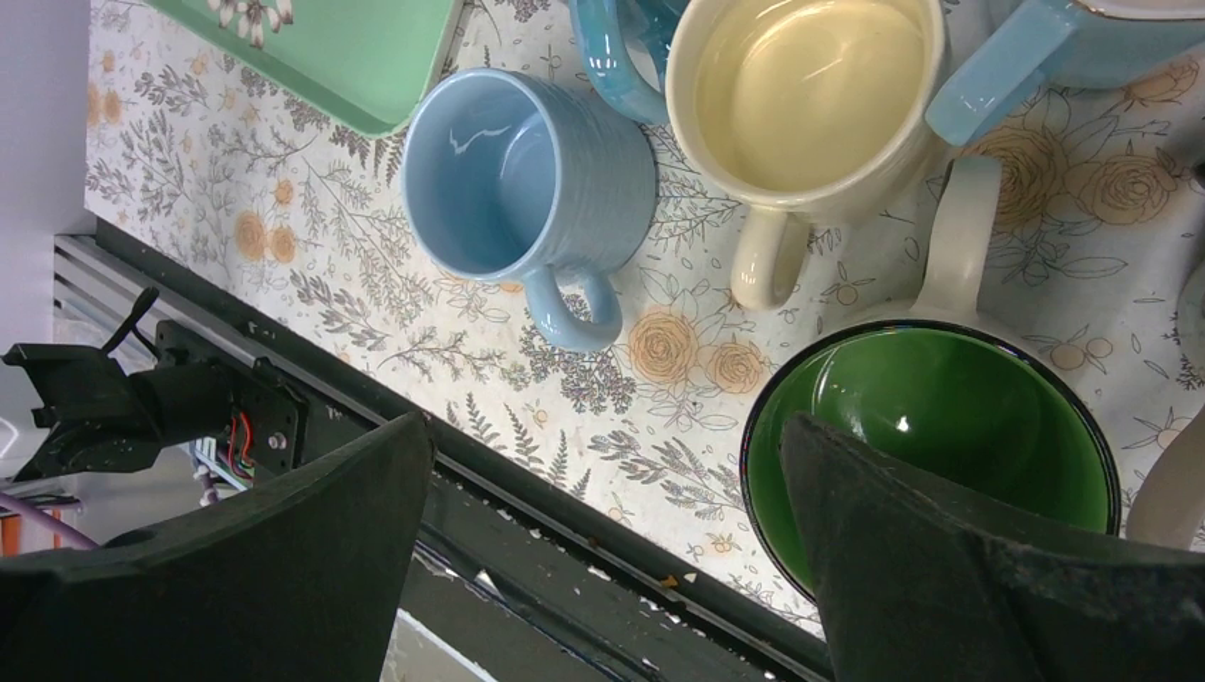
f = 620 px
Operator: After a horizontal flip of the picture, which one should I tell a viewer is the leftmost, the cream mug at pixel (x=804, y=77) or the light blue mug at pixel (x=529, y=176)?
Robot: the cream mug
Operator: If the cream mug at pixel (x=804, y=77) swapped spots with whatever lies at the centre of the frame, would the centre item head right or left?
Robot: right
